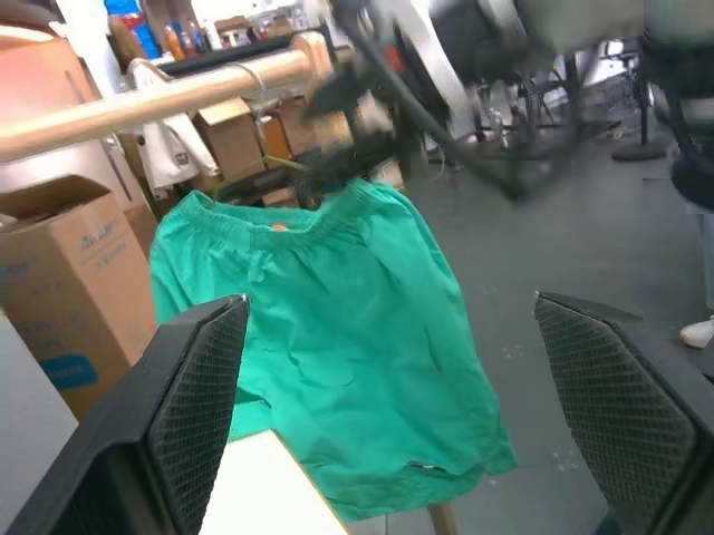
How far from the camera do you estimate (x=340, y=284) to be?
1.411ft

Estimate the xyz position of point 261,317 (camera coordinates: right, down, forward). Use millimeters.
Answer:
(-100, 49, 456)

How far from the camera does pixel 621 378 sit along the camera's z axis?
72mm

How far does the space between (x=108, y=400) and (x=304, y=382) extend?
397 millimetres

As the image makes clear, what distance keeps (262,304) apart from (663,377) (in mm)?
417

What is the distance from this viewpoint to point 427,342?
418 millimetres

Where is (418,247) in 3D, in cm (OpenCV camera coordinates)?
(5.4, -2.0, 39.4)

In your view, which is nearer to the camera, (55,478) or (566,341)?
(55,478)

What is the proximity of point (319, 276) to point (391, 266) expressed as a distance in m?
0.075

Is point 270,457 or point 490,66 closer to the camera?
point 490,66

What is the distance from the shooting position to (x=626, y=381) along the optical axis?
0.071m

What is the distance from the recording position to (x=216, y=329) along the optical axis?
8.5cm

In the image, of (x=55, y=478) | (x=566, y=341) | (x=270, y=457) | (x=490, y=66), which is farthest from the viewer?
(x=270, y=457)

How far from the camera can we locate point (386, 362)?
43.8cm

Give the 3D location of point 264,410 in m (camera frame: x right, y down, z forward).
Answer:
(-0.092, 0.139, 0.432)

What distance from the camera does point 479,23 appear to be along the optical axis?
0.223m

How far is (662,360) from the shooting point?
0.068 metres

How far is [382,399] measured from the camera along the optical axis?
0.439 meters

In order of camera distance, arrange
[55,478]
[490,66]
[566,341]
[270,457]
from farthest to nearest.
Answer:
[270,457] → [490,66] → [566,341] → [55,478]

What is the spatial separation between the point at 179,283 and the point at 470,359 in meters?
0.317

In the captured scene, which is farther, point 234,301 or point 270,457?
point 270,457

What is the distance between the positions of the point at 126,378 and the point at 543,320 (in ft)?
0.288

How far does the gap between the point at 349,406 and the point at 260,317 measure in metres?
0.128
